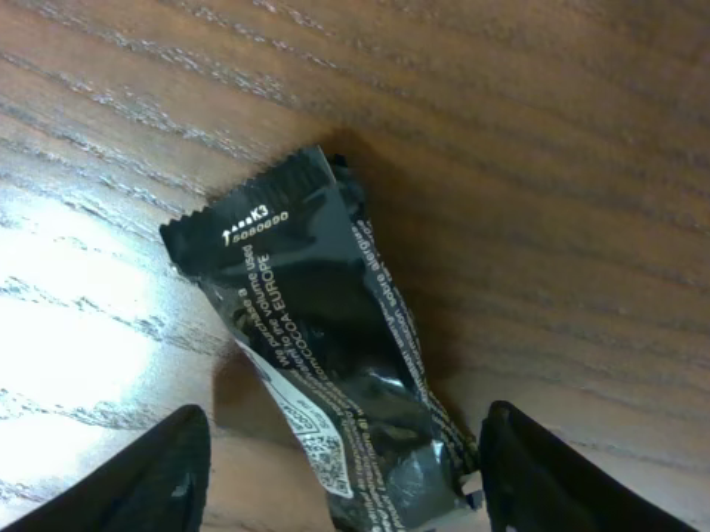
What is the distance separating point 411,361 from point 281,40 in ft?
0.19

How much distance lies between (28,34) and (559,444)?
0.370ft

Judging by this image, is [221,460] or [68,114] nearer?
[68,114]

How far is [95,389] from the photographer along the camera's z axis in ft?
0.33

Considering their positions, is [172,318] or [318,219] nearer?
[318,219]

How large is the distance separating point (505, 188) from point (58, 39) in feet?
0.28

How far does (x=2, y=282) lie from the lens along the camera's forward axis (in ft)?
0.30

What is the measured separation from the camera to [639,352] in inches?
4.12

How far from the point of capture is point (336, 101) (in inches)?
3.40

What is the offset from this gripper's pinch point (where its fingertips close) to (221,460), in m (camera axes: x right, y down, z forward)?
(-0.027, 0.009, 0.012)

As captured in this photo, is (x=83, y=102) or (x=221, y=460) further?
(x=221, y=460)

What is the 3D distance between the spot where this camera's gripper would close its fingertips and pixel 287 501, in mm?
29

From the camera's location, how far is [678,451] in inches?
4.43

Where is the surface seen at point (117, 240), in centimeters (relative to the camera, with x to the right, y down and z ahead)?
(-4.6, -0.5, 9.1)

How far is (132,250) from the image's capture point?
0.09m

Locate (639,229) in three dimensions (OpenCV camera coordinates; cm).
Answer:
(5.7, -0.7, 9.7)

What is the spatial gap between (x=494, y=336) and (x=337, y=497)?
0.147 feet

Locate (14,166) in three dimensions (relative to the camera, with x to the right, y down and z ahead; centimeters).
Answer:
(-6.3, -1.8, 8.6)

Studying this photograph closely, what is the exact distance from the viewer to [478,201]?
3.67 inches

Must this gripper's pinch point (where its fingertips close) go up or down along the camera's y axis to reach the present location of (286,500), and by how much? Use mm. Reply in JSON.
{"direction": "down", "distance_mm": 20}

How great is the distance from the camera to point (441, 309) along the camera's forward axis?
0.10 m

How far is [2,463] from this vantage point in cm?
10.4

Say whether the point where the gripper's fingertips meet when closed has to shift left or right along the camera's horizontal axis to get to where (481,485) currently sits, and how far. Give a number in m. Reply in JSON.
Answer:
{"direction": "right", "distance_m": 0.027}

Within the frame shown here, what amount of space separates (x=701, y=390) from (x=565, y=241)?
50mm

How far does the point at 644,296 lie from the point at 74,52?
11.9 cm
